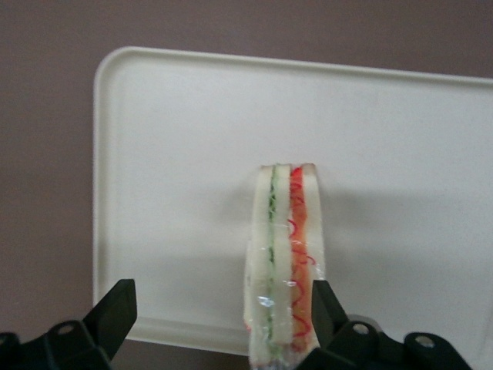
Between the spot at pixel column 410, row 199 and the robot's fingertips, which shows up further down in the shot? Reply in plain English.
The robot's fingertips are further down in the shot.
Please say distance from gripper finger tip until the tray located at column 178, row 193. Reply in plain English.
The gap from the gripper tips to the tray located at column 178, row 193 is around 12.9 cm.
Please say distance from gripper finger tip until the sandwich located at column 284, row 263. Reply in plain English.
The gap from the gripper tips to the sandwich located at column 284, row 263 is around 5.2 cm.
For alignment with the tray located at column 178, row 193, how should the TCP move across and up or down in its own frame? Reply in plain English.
To line the gripper up with the tray located at column 178, row 193 in its own frame, it should move 5.1 cm to the left and 3.0 cm up.
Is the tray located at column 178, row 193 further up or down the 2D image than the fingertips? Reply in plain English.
The tray located at column 178, row 193 is further up in the 2D image.
